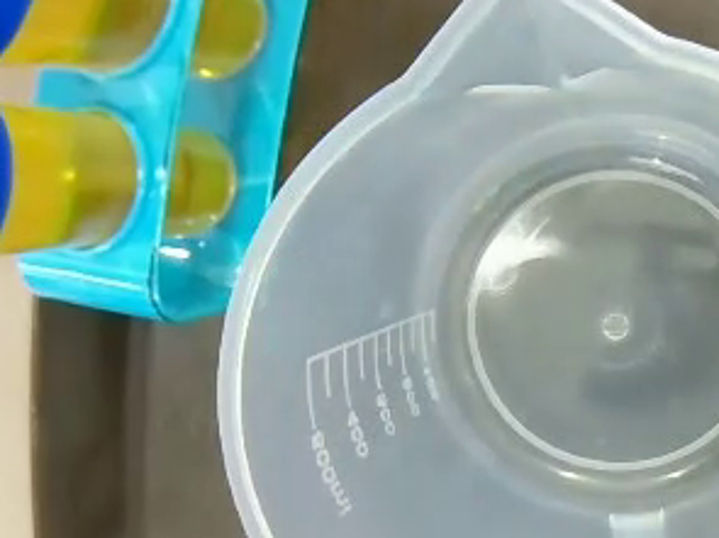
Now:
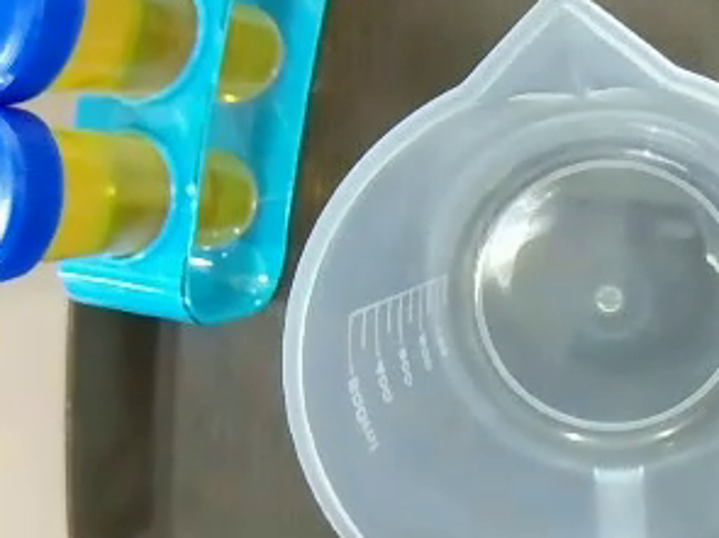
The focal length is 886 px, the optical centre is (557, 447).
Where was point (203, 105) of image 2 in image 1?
[175, 81]
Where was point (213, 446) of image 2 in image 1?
[189, 451]
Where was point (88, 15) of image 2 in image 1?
out of view
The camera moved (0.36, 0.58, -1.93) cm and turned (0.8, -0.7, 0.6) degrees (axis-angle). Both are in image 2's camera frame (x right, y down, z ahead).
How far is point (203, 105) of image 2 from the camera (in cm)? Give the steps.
In image 1: (175, 81)
Lens distortion: too large to triangulate
Depth by eye ≈ 17.8 cm
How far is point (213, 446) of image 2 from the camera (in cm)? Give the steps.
In image 1: (189, 451)
Lens distortion: too large to triangulate
Depth by eye ≈ 26.2 cm
